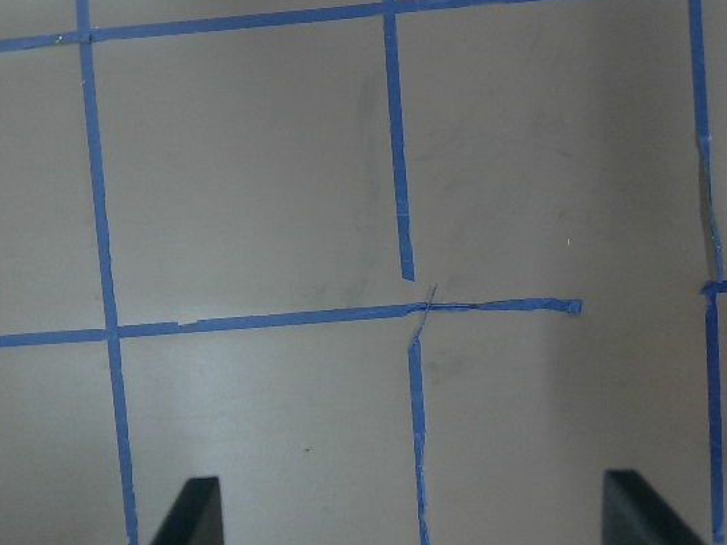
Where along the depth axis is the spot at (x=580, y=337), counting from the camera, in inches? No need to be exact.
20 in.
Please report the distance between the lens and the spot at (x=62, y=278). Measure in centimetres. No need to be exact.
51 cm.
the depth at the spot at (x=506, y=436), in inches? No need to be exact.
20 in.
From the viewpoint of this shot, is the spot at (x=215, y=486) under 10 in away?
Yes.
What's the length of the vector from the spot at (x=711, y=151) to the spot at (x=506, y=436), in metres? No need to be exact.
0.28 m.
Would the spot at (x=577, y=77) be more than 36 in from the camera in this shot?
No.
